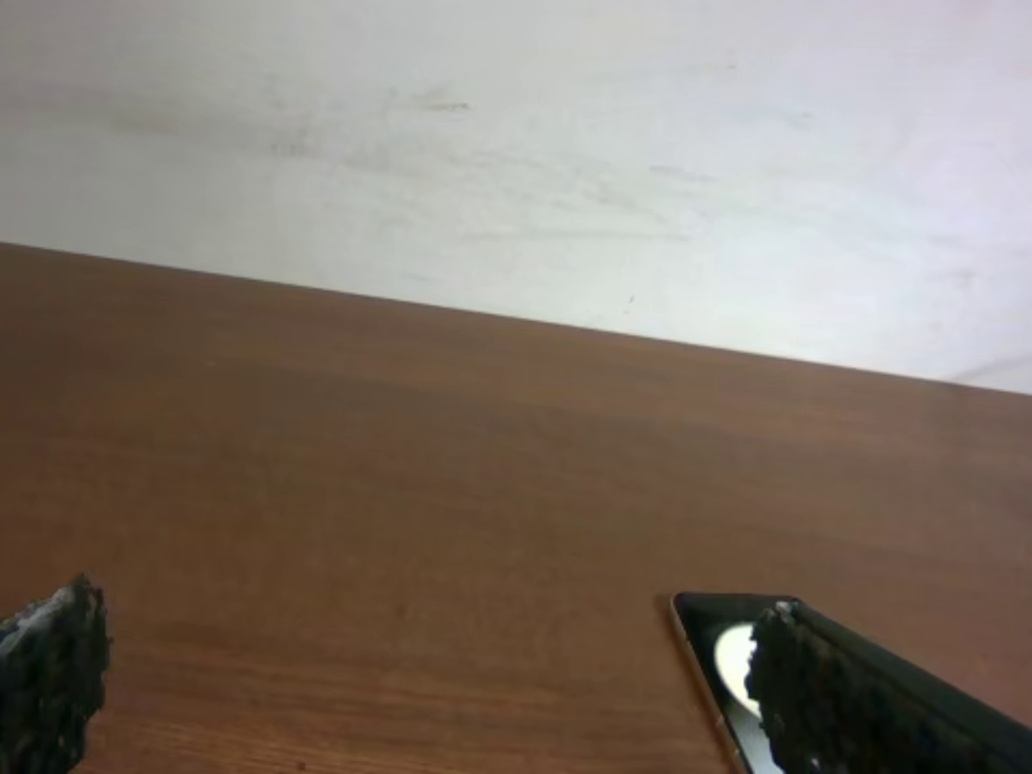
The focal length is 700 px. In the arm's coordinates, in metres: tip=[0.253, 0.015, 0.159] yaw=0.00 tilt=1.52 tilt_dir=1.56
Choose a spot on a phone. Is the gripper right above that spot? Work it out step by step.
Phone: at (712, 615)
Going straight down, the gripper lands: below the image
Gap right in the image: about 0.150 m
Gap up in the image: about 0.171 m
Image right, in the arm's axes = (cos(yaw), sin(yaw)) = (cos(0.00), sin(0.00)) = (1.000, 0.000)
Image up, in the arm's axes = (-sin(yaw), cos(yaw)) = (0.000, 1.000)
Move = gap right * image right + gap up * image up = 0.150 * (1.000, 0.000) + 0.171 * (0.000, 1.000) = (0.150, 0.171) m
Target = tip + move = (0.253, 0.015) + (0.150, 0.171) = (0.403, 0.186) m
Length of the move = sqrt(0.150^2 + 0.171^2) = 0.227 m
Lined up (within 0.02 m)? 0.227 >= 0.02, so no
